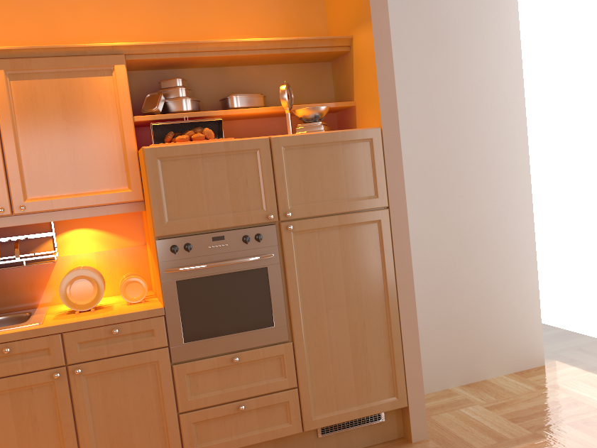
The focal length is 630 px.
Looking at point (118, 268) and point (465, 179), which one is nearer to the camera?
point (118, 268)

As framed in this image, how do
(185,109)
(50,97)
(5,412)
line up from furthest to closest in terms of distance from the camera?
(185,109) > (50,97) > (5,412)

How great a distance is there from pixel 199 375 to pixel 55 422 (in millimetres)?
655

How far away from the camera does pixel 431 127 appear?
3999mm

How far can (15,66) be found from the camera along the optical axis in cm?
295

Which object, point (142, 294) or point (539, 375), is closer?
point (142, 294)

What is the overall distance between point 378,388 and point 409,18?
7.39 ft

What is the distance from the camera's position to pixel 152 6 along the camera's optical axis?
3.45 m

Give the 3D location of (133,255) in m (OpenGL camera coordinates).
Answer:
(-0.90, -0.18, -3.46)

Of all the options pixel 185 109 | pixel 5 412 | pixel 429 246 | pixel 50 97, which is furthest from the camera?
pixel 429 246

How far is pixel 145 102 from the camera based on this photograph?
326 cm

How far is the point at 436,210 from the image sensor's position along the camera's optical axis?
4032 millimetres

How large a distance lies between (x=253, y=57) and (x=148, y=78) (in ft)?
1.92

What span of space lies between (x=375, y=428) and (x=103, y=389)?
4.75 ft

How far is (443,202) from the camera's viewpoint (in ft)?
13.3

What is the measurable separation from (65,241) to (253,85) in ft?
4.41

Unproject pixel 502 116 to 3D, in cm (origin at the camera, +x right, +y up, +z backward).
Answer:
(136, 72, -416)

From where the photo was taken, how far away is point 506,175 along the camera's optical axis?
4.19m

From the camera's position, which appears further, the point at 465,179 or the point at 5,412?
the point at 465,179

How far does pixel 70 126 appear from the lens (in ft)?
9.98

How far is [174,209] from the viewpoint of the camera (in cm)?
294

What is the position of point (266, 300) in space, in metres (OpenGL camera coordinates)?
(-0.16, -0.38, -3.09)

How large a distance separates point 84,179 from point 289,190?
99cm
